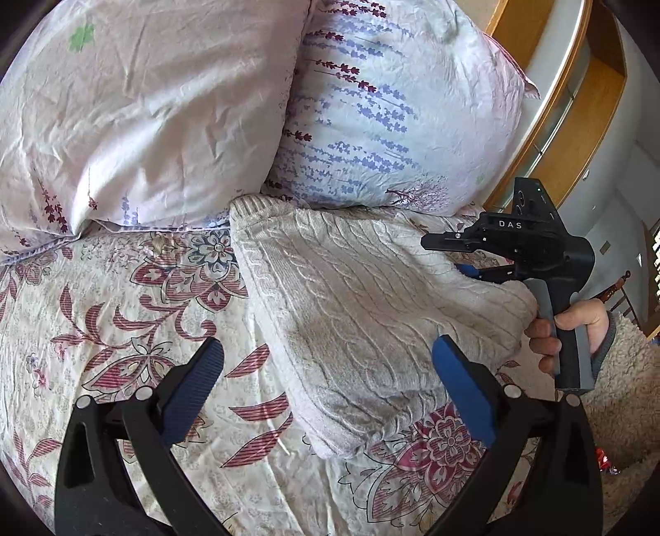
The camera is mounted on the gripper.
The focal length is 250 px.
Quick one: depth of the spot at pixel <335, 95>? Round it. I'd estimate 21 cm.
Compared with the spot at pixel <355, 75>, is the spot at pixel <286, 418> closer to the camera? yes
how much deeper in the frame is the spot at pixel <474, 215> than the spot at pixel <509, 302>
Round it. The spot at pixel <474, 215> sits 35 cm further back.
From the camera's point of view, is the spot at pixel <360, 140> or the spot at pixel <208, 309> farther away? the spot at pixel <360, 140>
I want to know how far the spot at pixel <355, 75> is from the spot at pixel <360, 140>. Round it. Looks like 7 cm.
